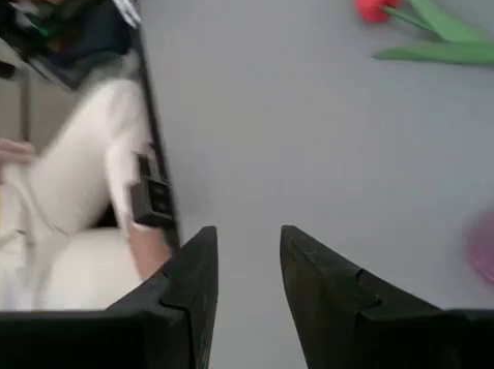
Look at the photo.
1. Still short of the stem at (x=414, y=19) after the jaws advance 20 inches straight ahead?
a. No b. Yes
a
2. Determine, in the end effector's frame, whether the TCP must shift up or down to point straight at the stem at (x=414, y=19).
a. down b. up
b
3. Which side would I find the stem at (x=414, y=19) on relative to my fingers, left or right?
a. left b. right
b
